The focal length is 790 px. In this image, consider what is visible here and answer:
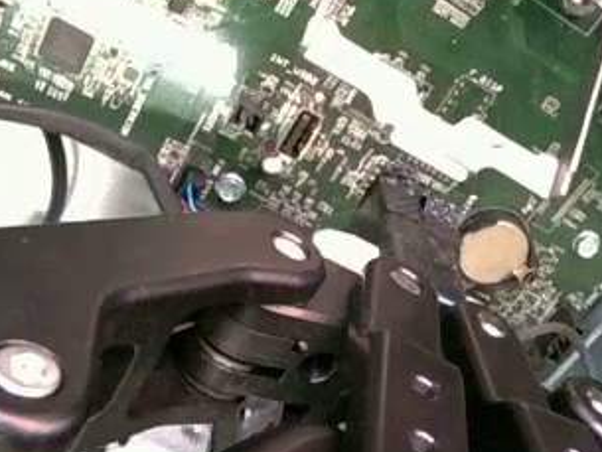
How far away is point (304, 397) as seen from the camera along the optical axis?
4.49 inches

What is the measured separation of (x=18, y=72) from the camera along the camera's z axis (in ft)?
0.655

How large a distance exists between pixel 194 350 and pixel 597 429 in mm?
59

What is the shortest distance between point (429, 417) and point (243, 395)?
0.033 m

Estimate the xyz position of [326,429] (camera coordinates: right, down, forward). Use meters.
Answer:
(0.003, 0.023, 0.088)

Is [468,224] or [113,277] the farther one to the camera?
[468,224]

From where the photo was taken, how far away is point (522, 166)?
20.7 cm

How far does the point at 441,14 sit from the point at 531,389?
4.20 inches

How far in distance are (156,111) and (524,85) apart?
9.3 centimetres

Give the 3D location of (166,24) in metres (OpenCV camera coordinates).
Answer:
(-0.032, -0.048, 0.193)

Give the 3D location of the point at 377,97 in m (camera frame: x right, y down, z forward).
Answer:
(0.019, -0.032, 0.199)

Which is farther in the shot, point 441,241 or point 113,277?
point 441,241

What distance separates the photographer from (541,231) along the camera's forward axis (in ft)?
0.717

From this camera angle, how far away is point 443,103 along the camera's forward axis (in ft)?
0.659

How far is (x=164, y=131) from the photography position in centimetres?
20.6

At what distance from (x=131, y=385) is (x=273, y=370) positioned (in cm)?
2.3

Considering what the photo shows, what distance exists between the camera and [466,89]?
199 millimetres

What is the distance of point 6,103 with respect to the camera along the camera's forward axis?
19.5 cm

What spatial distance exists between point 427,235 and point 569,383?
0.042 m

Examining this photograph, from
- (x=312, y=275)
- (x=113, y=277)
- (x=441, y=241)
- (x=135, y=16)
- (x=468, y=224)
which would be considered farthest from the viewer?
(x=468, y=224)

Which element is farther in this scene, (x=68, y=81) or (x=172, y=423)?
(x=68, y=81)

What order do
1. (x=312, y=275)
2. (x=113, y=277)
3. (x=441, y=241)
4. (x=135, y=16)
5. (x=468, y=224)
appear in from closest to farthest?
(x=113, y=277), (x=312, y=275), (x=441, y=241), (x=135, y=16), (x=468, y=224)

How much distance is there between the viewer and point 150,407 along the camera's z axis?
103 millimetres
